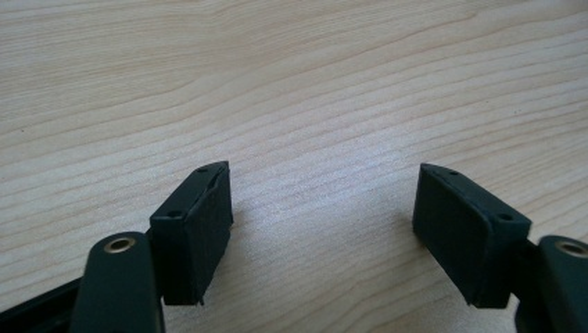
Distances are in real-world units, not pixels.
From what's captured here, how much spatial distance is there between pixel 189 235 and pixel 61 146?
9.7cm

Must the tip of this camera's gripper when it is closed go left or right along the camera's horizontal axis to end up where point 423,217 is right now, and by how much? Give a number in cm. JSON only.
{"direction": "right", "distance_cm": 2.8}

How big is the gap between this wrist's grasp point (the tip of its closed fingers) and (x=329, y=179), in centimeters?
0.5

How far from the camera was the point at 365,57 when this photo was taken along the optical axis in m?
0.15

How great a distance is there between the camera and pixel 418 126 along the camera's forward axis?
0.13 meters

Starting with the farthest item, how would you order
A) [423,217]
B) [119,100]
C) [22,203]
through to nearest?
[119,100], [22,203], [423,217]

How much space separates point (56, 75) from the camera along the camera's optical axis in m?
0.14

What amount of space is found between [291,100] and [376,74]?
0.143ft

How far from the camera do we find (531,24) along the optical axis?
0.535 ft

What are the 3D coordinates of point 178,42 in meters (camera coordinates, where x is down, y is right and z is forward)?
(-0.064, -0.060, 0.154)

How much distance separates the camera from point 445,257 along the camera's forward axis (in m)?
0.08

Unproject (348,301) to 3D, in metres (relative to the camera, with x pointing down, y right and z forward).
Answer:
(0.043, 0.017, 0.095)

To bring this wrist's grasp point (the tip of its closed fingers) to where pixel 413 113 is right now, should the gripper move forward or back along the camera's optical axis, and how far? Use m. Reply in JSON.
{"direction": "forward", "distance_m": 0.019}

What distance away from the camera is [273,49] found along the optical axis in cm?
15.2

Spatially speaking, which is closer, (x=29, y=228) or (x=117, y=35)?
(x=29, y=228)

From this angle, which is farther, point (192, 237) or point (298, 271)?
point (298, 271)

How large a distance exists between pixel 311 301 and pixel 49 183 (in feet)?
0.35

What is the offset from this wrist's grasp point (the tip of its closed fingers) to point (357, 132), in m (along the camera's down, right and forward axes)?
(-0.022, 0.017, 0.013)

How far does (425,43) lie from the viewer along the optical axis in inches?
6.10

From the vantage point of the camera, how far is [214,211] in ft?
0.26

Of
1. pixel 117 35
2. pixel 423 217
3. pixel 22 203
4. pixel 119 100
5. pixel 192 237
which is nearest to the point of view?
pixel 192 237

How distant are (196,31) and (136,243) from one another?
0.436 ft

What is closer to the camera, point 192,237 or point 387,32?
point 192,237

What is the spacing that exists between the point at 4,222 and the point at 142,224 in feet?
0.16

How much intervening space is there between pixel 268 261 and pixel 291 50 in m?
0.10

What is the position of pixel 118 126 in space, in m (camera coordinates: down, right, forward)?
(-0.017, -0.075, 0.128)

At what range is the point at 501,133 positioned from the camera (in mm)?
127
